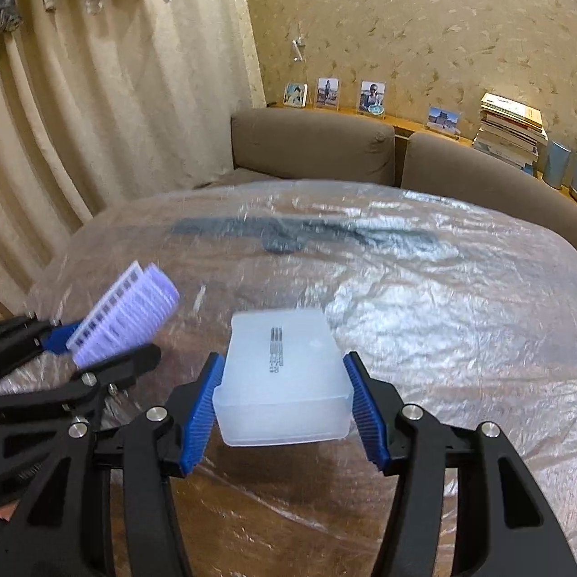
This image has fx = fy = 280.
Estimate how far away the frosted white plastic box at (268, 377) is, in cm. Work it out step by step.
Actual size ≈ 4.8 cm
Edge pixels: (221, 380), (346, 373)
Apparent size = √((346 - 221)² + (380 - 373)²) = 125 px
Distance = focal length · actual size / apparent size = 280 · 4.8 / 125 = 10.8 cm
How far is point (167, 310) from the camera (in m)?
0.151
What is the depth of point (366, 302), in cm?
18.7
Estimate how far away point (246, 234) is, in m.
0.252
